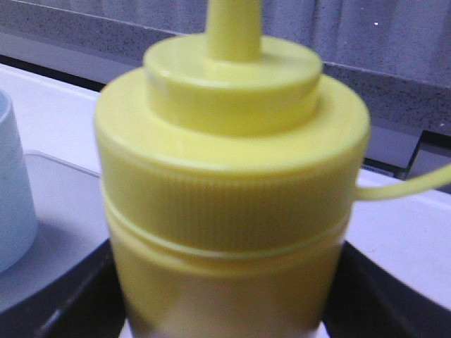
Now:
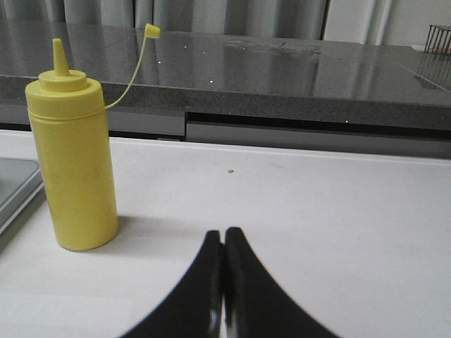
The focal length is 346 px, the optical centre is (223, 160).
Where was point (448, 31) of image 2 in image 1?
out of view
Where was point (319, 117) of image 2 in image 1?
out of view
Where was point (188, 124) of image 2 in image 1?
[420, 151]
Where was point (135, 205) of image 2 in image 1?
out of view
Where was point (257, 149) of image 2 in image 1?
out of view
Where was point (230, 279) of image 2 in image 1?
on the gripper
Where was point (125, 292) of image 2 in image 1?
out of view
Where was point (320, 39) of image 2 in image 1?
out of view
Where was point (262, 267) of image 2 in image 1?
on the gripper
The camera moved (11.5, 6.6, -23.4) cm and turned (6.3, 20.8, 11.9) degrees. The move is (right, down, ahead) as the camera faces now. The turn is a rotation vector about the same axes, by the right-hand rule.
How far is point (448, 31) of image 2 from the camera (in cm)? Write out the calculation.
Same point in image 1: out of view, so can't triangulate
Depth ≈ 93.3 cm
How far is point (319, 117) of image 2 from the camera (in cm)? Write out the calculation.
Same point in image 1: out of view, so can't triangulate
Depth ≈ 55.5 cm
